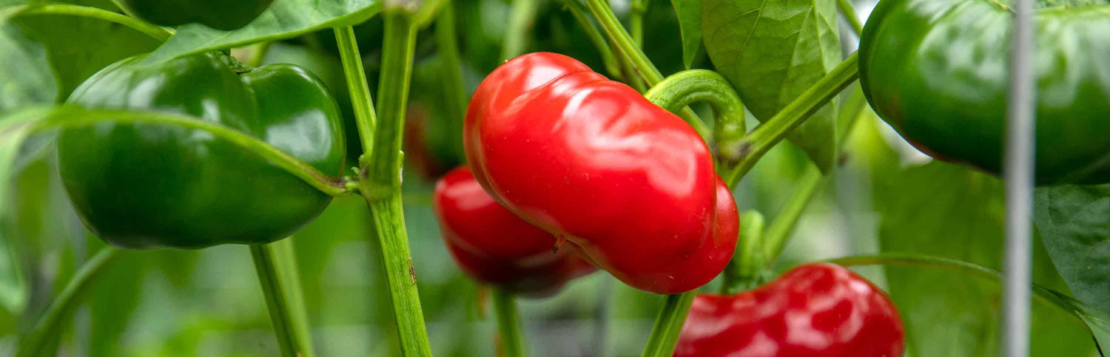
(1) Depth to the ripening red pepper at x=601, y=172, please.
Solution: 29.9 cm
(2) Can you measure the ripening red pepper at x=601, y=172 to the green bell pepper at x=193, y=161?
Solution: 10.1 cm
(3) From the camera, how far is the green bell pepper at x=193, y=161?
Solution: 31.9 cm
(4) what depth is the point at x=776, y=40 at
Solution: 34.8 cm
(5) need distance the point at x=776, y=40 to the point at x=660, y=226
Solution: 7.4 cm
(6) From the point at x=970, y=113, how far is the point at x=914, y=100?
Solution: 1.4 cm
